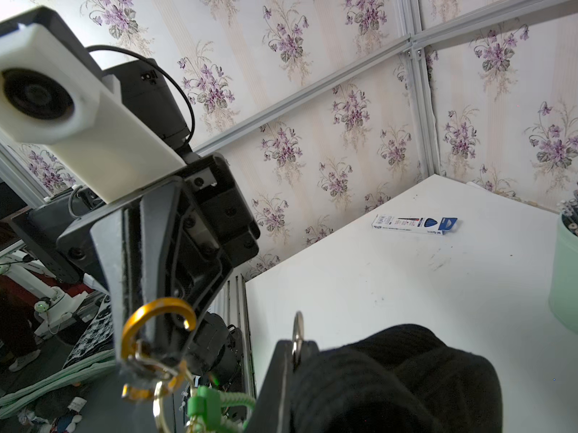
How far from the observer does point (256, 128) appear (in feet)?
2.05

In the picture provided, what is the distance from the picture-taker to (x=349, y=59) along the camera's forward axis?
2.133 feet

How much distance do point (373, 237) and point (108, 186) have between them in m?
0.63

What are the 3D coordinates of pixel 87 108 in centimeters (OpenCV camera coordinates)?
(-8.7, -4.3, 10.5)

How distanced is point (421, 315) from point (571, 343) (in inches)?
7.36

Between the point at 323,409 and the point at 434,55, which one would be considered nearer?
the point at 323,409

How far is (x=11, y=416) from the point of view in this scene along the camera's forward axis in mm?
546

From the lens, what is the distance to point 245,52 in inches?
23.31

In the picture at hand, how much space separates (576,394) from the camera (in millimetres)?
293

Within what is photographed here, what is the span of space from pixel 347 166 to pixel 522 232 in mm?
439

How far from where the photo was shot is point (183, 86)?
58.8 centimetres

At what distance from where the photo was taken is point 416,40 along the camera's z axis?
63.3cm

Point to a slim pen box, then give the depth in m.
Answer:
[413, 223], 0.631 m

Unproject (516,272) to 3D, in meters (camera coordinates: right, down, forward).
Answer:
(0.412, 0.095, 0.436)

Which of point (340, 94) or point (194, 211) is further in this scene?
point (340, 94)

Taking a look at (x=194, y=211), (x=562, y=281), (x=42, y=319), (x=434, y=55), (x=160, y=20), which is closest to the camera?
(x=194, y=211)

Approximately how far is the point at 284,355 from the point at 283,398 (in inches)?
0.66

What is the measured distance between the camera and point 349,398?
0.211ft
